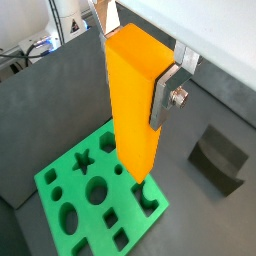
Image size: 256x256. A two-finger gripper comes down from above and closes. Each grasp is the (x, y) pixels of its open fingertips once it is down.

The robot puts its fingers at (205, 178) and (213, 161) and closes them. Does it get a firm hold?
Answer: Yes

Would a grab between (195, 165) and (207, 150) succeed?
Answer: Yes

